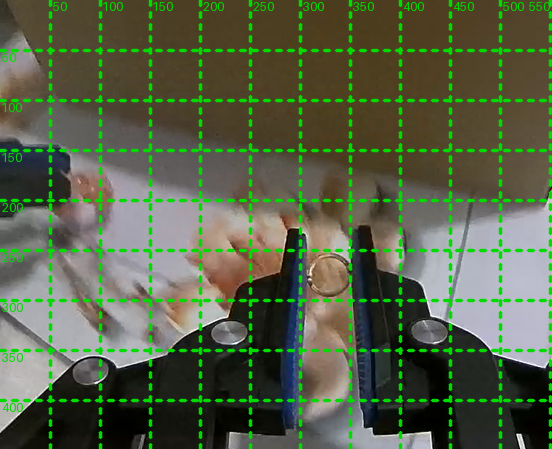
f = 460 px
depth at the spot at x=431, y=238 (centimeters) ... 18.2
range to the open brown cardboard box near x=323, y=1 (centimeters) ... 14.4
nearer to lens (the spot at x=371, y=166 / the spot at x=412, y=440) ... spot at x=412, y=440
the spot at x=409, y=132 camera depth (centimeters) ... 17.7
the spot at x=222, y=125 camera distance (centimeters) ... 23.1
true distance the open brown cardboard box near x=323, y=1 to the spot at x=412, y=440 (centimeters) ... 15.5
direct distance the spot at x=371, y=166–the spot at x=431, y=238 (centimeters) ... 4.6
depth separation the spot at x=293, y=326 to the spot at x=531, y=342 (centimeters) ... 5.6
